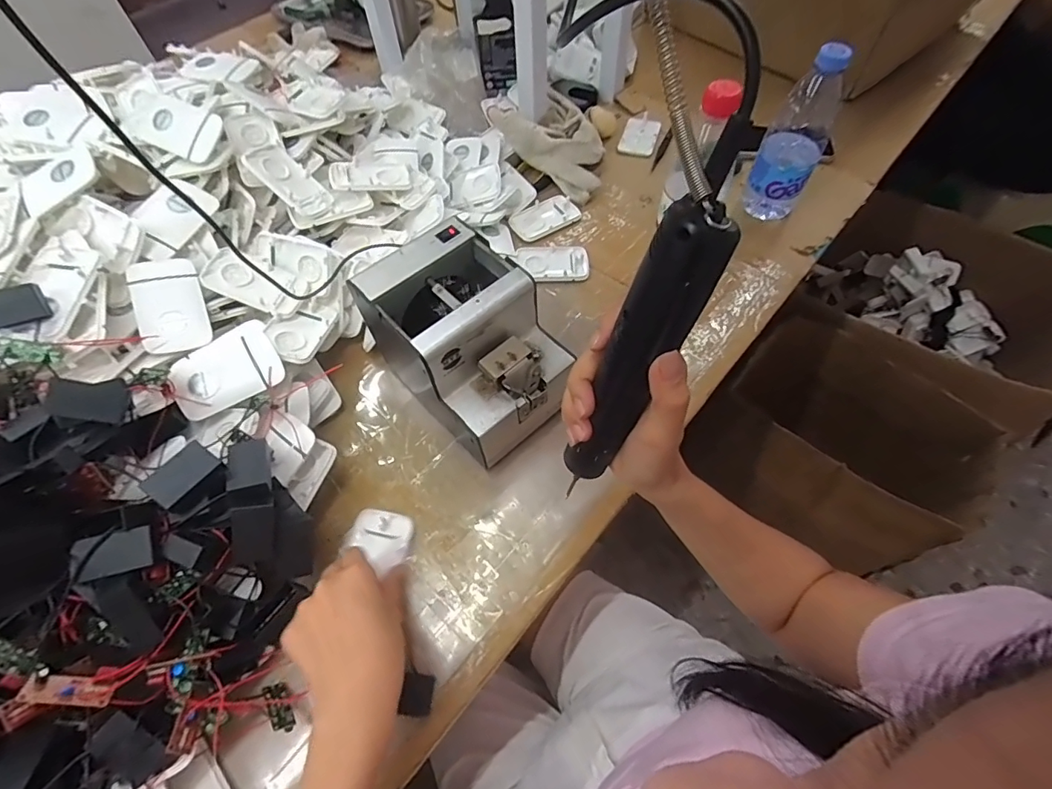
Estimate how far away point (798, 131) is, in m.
0.559
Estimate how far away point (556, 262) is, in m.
0.621
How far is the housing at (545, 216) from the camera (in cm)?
67.0
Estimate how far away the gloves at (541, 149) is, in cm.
70.6
